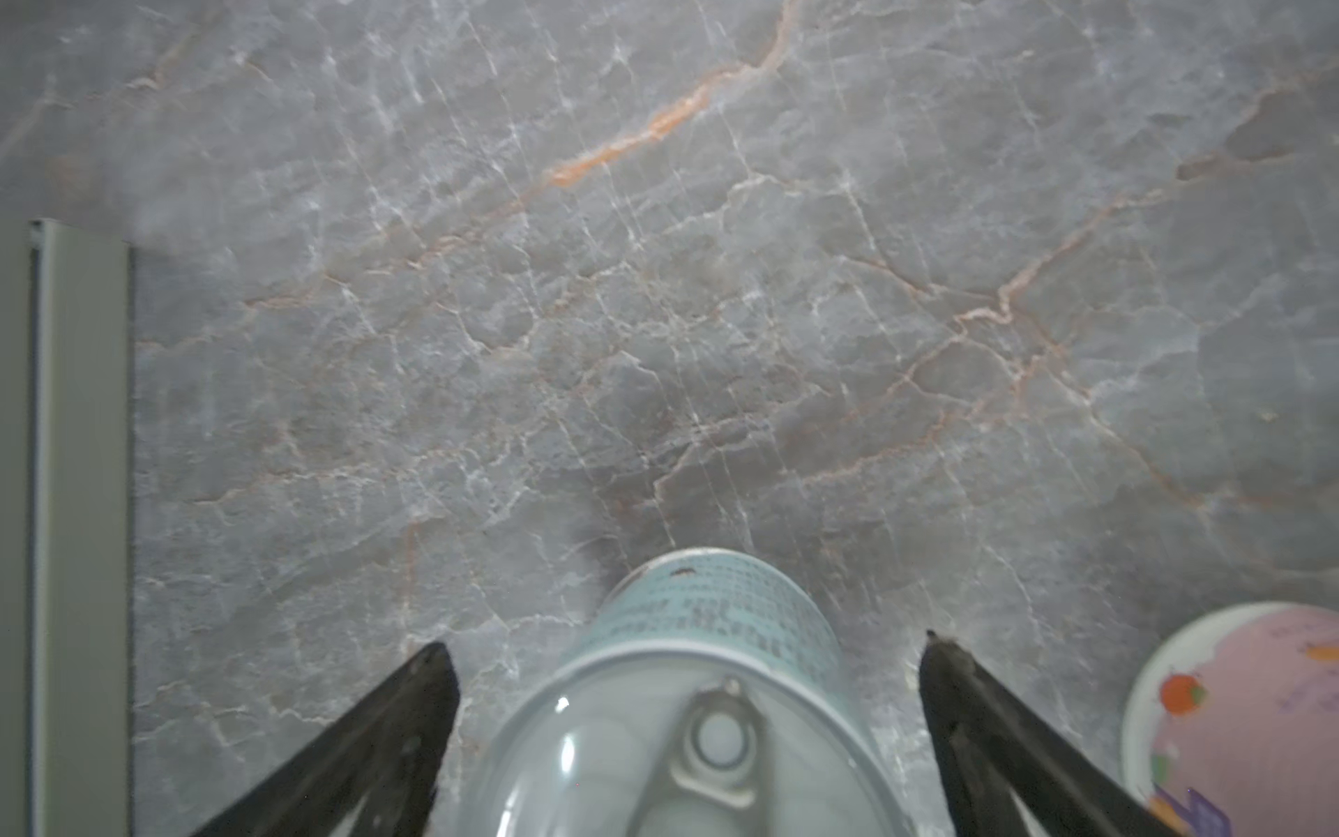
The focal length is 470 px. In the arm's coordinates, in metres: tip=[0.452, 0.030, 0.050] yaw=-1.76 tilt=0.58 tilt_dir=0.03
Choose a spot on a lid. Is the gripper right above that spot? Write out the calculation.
Lid: at (657, 745)
Going straight down, the gripper lands at: (682, 672)
Gap right in the image ≈ -0.001 m
Gap up in the image ≈ -0.003 m
Image right, in the arm's axes = (cos(yaw), sin(yaw)) = (cos(-1.76), sin(-1.76)) = (-0.188, -0.982)
Image up, in the arm's axes = (-sin(yaw), cos(yaw)) = (0.982, -0.188)
Move = gap right × image right + gap up × image up = -0.001 × (-0.188, -0.982) + (-0.003) × (0.982, -0.188) = (-0.003, 0.002) m
Target = tip + move = (0.452, 0.030) + (-0.003, 0.002) = (0.449, 0.032) m
Length of the move = √((-0.003)² + 0.002²) = 0.004 m
Lined up (within 0.02 m)? 0.004 < 0.02, so yes
